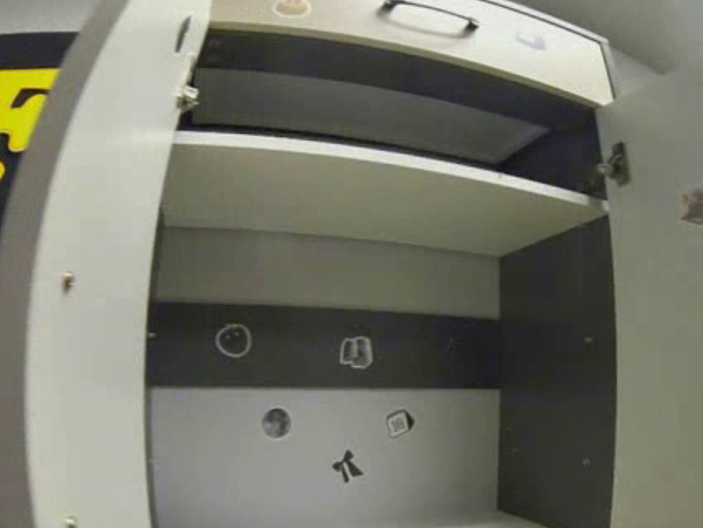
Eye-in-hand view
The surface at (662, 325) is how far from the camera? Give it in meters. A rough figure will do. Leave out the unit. 0.45
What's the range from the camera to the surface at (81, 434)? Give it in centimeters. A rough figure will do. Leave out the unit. 19
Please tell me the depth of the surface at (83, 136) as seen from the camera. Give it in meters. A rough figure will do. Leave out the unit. 0.18
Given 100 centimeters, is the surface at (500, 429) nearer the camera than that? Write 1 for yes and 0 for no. 1
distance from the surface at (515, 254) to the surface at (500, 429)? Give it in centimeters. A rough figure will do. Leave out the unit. 30
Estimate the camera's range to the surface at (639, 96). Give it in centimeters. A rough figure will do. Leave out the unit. 53
